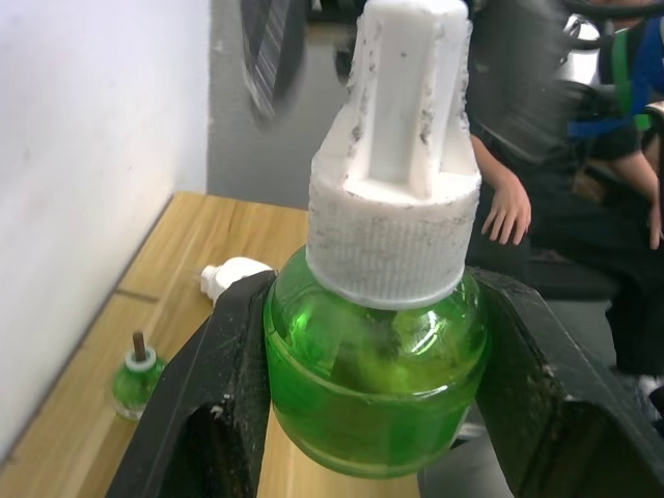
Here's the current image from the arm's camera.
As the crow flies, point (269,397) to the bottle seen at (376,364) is 24 mm.
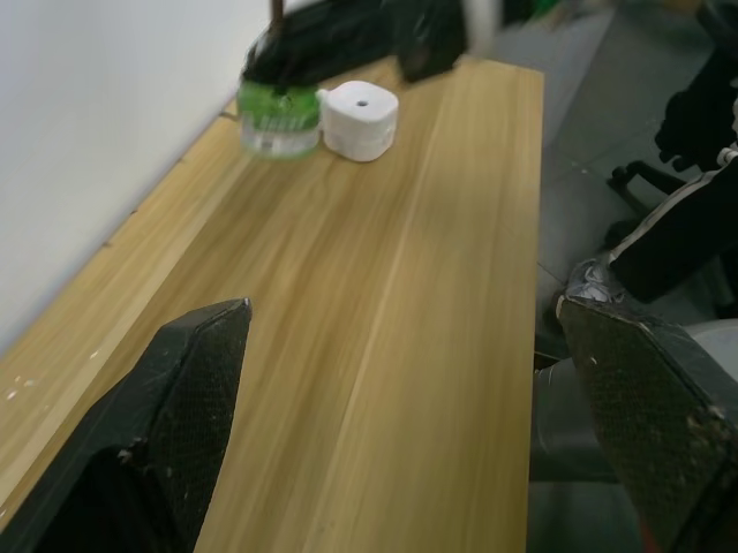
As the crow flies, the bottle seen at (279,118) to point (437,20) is 89 mm.
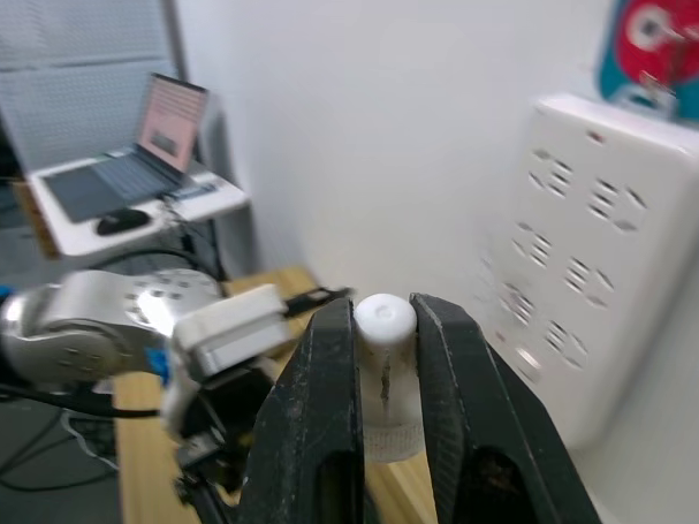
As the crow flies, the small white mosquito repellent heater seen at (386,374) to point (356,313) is 15 mm.
